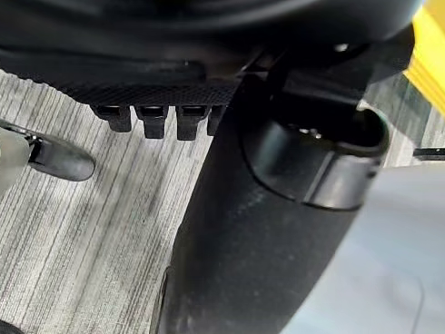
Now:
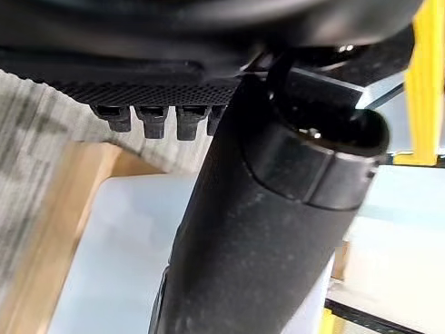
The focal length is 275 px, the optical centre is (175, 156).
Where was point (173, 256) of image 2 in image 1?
on the gripper
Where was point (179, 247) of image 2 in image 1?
on the gripper
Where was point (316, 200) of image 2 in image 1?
on the gripper
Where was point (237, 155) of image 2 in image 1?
on the gripper
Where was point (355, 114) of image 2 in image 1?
on the gripper
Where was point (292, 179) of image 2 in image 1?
on the gripper
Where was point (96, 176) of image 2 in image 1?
hidden
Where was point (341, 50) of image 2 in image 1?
on the gripper
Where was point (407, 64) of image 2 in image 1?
on the gripper
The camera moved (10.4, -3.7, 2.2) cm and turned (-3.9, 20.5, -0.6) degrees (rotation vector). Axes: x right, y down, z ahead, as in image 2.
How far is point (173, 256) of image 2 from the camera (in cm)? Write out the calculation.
In image 1: it moves with the camera, so can't triangulate
Depth by eye ≈ 9.8 cm
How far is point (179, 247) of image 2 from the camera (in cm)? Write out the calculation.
In image 1: it moves with the camera, so can't triangulate
Depth by eye ≈ 9.4 cm
